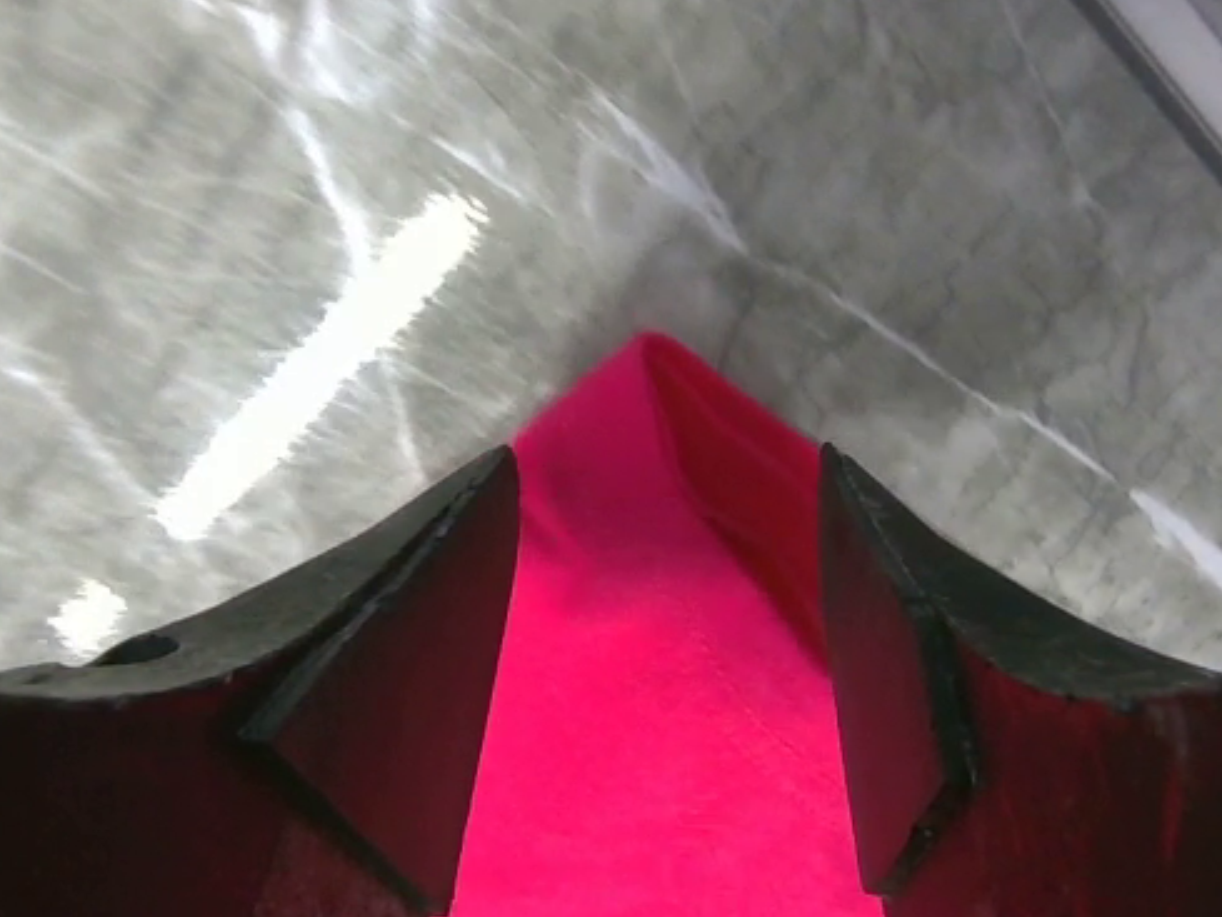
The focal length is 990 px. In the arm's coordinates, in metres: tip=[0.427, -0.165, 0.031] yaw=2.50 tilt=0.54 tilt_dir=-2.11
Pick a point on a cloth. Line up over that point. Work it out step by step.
Cloth: at (658, 805)
Going straight down, the gripper lands at: (669, 439)
Offset right in the picture ≈ -0.003 m
Offset up in the picture ≈ -0.076 m
Picture right, in the arm's axes = (cos(yaw), sin(yaw)) = (cos(2.50), sin(2.50)) = (-0.801, 0.598)
Picture up, in the arm's axes = (-sin(yaw), cos(yaw)) = (-0.598, -0.801)
Move = offset right × picture right + offset up × picture up = -0.003 × (-0.801, 0.598) + (-0.076) × (-0.598, -0.801) = (0.048, 0.059) m
Target = tip + move = (0.427, -0.165) + (0.048, 0.059) = (0.475, -0.106) m
Length of the move = √(0.048² + 0.059²) = 0.076 m
Lined up before the move (within 0.02 m)? 0.076 ≥ 0.02, so no
